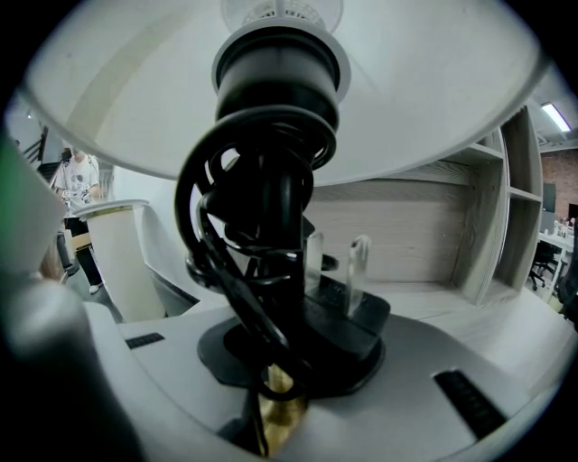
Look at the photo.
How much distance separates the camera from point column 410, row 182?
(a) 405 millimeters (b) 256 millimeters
b
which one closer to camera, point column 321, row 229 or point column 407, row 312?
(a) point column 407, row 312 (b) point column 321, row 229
a
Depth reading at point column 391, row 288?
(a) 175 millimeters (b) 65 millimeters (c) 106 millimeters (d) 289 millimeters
d
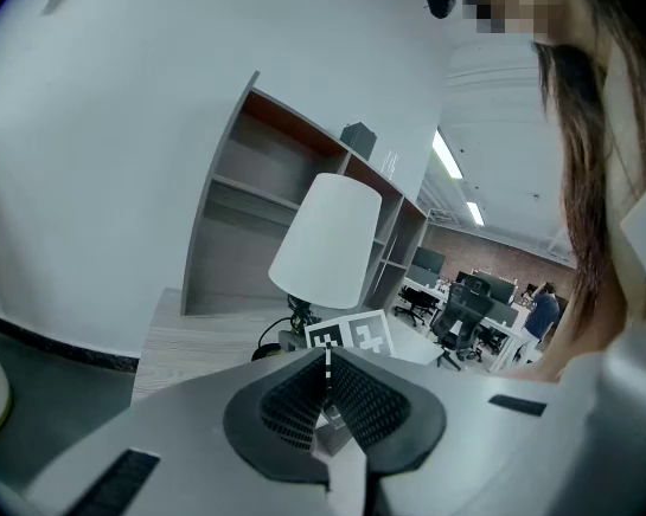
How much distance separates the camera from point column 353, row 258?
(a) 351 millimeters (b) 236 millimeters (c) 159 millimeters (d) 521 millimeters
b
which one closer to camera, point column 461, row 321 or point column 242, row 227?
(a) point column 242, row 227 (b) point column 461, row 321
a
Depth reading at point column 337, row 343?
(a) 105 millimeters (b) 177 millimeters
b
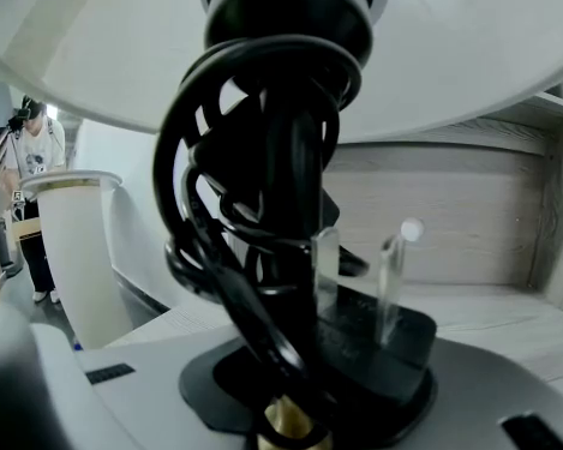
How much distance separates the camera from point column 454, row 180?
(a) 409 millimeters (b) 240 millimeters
b
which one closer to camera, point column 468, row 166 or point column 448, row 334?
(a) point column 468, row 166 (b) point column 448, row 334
b
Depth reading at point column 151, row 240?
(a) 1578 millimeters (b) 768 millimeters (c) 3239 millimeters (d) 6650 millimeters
b
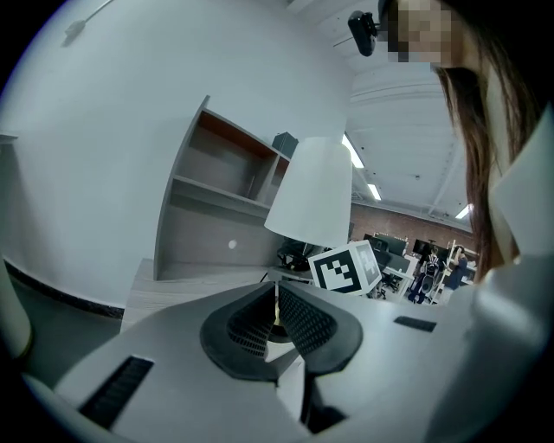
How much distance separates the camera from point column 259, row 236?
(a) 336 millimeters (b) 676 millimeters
b
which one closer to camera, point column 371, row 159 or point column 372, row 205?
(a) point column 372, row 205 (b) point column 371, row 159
b
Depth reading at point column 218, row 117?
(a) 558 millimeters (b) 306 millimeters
b
